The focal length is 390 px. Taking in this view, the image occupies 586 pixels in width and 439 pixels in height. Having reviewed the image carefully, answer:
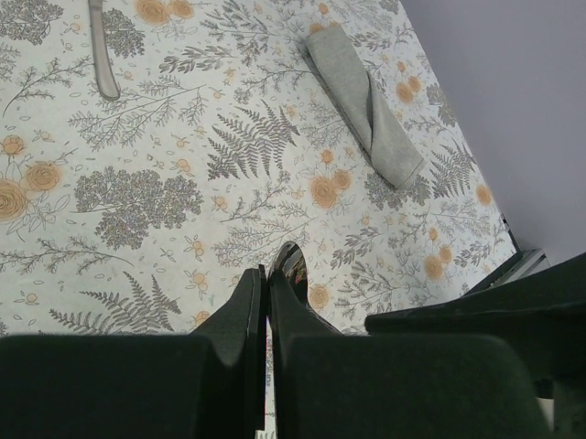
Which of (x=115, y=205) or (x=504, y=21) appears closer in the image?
(x=115, y=205)

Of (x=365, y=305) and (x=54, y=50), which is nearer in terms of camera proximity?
(x=54, y=50)

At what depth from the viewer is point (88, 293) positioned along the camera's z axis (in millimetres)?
361

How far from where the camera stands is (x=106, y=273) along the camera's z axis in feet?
1.224

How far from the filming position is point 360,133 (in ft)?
1.940

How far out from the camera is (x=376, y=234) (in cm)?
57.4

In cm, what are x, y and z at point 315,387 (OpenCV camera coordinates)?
(0.2, 1.4, 3.3)

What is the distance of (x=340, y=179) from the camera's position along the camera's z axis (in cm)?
56.4

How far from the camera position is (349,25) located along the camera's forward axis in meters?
0.664

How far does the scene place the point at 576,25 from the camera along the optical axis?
0.641 meters

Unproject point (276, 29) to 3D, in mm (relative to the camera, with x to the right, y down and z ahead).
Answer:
(-26, -277, 574)

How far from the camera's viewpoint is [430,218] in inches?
25.40

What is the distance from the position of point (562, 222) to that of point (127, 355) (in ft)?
2.910

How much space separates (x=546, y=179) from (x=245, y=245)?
607 mm

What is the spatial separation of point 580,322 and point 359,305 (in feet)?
1.366

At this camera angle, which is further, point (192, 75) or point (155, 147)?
point (192, 75)

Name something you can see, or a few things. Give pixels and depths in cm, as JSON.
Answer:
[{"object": "case", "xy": [367, 100], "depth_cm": 60.6}, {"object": "tablecloth", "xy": [130, 196], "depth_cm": 40.4}]

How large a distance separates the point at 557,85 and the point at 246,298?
77.9 cm
